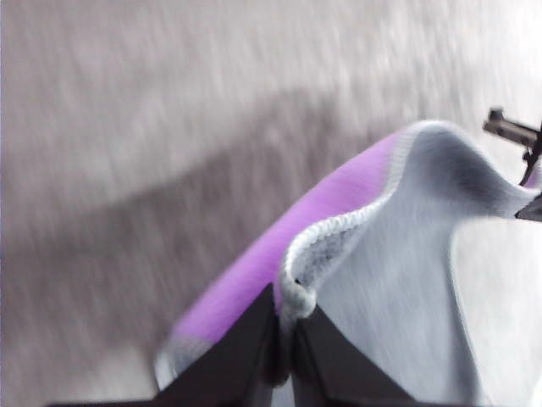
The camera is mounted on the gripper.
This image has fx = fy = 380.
Question: The spot at pixel column 177, row 245 closer than the spot at pixel column 275, row 224?
Answer: yes

Question: Is the spot at pixel column 265, row 181 nearer to the point the photo was taken from than the spot at pixel column 101, row 372?
Answer: no

Question: Which of the two, the spot at pixel column 12, row 206 or the spot at pixel column 232, row 126, is further from the camera?
Answer: the spot at pixel column 232, row 126

Question: Guess how far the spot at pixel column 161, row 126 is from the lens. Measure in m.
Answer: 0.134 m

Question: how far between the spot at pixel column 232, row 126 and the spot at pixel column 101, row 372
Measure in m.
Answer: 0.097 m

